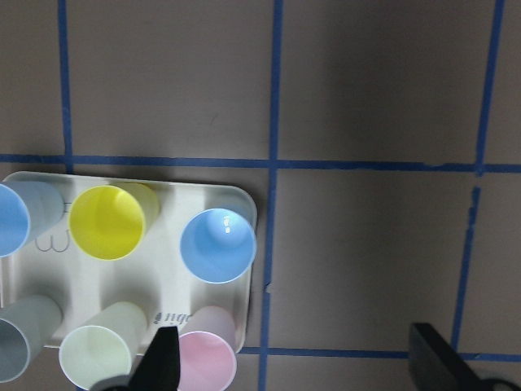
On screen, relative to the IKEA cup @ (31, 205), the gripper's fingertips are lower.
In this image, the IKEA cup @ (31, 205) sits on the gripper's left.
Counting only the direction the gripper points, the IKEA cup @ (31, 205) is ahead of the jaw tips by 20.7 cm.
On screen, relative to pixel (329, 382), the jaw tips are higher.
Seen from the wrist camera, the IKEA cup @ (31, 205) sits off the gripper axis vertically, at 2.6 cm up.
